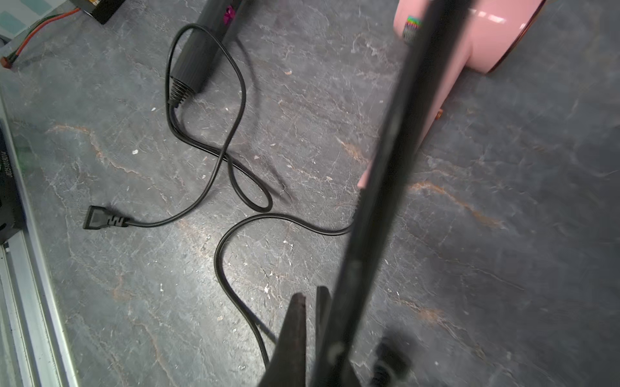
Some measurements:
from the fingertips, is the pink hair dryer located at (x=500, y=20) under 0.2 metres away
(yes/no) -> no
